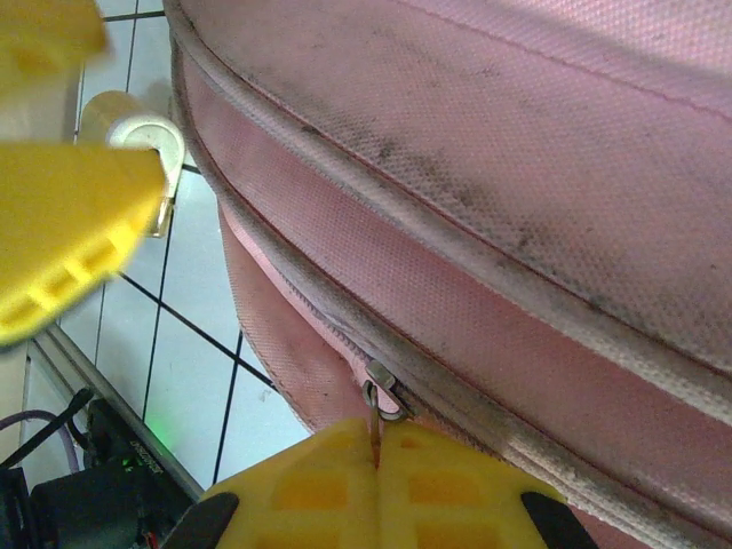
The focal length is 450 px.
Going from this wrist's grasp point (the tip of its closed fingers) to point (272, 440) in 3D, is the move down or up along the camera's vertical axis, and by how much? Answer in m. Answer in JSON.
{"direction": "down", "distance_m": 0.055}

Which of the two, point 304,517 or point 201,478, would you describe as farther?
point 201,478

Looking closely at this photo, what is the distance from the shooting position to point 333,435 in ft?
0.27

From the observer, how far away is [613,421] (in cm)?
6.8

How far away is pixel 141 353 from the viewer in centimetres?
34.8

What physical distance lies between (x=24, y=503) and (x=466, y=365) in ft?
1.08

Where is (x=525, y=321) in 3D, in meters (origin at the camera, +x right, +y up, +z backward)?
(0.026, -0.007, -0.073)

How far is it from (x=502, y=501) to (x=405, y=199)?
0.162 feet

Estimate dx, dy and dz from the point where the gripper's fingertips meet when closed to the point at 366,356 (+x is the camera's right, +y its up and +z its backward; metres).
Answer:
(-0.002, 0.019, 0.000)

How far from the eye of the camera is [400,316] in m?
0.09

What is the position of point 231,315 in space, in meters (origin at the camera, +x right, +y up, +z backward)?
(-0.080, -0.021, -0.271)

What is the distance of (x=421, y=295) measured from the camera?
0.08 meters

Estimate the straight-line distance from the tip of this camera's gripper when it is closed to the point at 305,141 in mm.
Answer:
65

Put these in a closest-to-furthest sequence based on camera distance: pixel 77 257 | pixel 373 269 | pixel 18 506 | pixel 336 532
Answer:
pixel 336 532 < pixel 373 269 < pixel 77 257 < pixel 18 506

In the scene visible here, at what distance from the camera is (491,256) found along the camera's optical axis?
7.1 centimetres

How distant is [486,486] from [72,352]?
0.49 metres

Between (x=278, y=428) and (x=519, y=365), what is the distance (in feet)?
0.65

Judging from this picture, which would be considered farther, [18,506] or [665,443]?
[18,506]

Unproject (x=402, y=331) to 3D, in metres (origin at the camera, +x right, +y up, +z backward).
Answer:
(0.007, -0.010, -0.086)

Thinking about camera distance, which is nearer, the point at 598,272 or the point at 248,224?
the point at 598,272

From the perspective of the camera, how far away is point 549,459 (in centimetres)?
7.4

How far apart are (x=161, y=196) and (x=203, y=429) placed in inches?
8.36

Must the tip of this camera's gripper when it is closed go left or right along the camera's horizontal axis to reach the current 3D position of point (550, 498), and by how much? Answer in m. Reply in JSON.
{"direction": "right", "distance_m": 0.023}

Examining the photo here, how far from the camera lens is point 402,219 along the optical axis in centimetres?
8.0

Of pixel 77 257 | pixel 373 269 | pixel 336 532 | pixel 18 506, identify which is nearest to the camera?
pixel 336 532

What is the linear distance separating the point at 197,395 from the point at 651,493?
0.28 m

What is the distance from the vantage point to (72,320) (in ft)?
1.45
